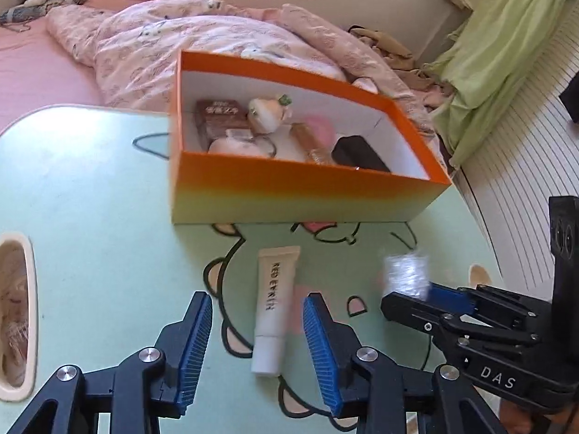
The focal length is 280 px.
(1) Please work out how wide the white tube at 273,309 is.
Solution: Somewhere near 2.1 centimetres.
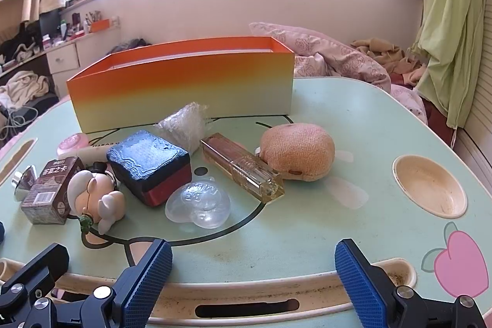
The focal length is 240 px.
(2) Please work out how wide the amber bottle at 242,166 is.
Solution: Somewhere near 2.2 centimetres.
